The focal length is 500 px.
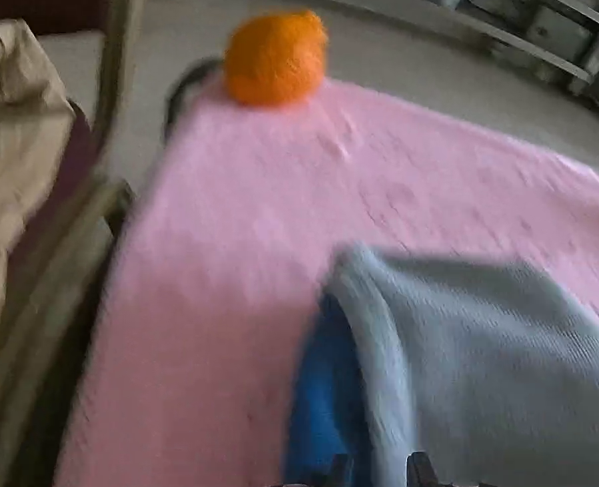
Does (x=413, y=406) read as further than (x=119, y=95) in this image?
No

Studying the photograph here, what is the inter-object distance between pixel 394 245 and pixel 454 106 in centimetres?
142.9

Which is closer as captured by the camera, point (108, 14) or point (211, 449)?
point (211, 449)

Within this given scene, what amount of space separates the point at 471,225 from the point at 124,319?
0.29m

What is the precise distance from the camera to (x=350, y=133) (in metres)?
0.48

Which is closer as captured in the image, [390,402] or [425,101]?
[390,402]

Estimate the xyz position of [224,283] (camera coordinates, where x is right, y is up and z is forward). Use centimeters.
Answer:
(-4.6, -2.4, 30.3)

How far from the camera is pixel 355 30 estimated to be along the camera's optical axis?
1.96 metres

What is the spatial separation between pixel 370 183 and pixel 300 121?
0.10 metres

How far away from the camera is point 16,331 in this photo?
0.23 meters

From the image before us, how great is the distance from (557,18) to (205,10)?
152.8 centimetres

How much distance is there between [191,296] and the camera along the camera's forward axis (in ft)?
0.96

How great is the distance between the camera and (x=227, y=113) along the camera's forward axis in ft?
1.49

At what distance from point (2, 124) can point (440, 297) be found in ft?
0.92

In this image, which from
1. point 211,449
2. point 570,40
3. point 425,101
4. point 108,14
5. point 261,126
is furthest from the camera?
point 570,40

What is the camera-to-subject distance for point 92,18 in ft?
1.14

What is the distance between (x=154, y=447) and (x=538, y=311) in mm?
203

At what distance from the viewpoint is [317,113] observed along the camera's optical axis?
493mm

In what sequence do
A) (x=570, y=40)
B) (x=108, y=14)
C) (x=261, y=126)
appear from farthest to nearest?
(x=570, y=40), (x=261, y=126), (x=108, y=14)

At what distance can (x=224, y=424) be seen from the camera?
236mm

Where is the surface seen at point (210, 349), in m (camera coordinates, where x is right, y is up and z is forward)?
(-0.050, -0.056, 0.267)

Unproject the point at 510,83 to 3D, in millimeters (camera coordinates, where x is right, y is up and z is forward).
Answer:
(891, 753, 2009)

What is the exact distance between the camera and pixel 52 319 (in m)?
0.26
